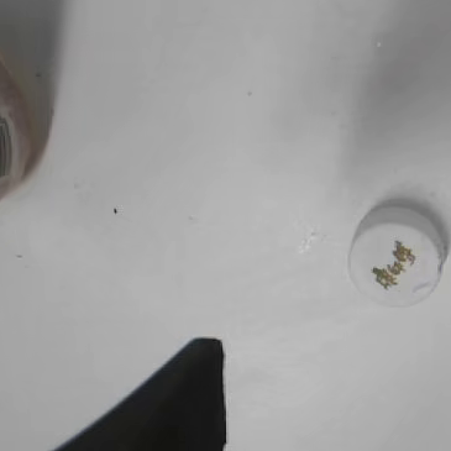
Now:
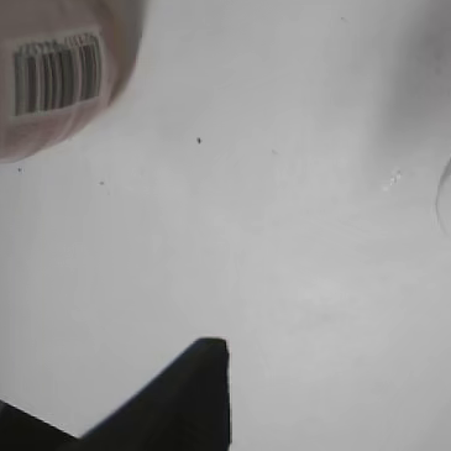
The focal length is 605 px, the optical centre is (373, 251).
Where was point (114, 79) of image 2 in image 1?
[26, 155]
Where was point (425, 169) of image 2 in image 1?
[338, 231]
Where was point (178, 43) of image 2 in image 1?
[90, 120]
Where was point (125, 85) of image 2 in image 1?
[38, 161]
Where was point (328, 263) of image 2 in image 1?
[250, 324]
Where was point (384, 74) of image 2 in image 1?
[293, 145]
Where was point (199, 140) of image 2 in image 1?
[116, 210]
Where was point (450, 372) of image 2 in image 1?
[376, 423]
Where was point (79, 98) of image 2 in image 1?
out of view
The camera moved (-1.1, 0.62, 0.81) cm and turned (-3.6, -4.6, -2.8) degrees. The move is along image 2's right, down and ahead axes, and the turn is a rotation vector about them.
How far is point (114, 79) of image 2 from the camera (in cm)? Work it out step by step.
In image 1: (26, 155)
Lens distortion: small
Without the rotation = (26, 155) rotated by (3.6, 4.6, 2.8) degrees = (90, 105)
Parallax in y = 105 - 79 = 26 px
Pixels from centre = 105 - 251 = -146 px
Depth = (focal length * move down - pixels from centre * move ahead) / parallax = (605 * 0.62 - (-146) * 0.81) / 26 = (375.1 - (-118.26)) / 26 = 493.36 / 26 = 19.0 cm
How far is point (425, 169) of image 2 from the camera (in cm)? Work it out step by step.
In image 1: (338, 231)
Lens distortion: small
Without the rotation = (338, 231) rotated by (3.6, 4.6, 2.8) degrees = (389, 192)
Parallax in x = 389 - 425 = -36 px
Pixels from centre = 389 - 373 = 16 px
Depth = (focal length * move right - pixels from centre * move ahead) / parallax = (605 * (-1.1) - 16 * 0.81) / (-36) = (-665.5 - 12.96) / (-36) = -678.46 / (-36) = 18.8 cm
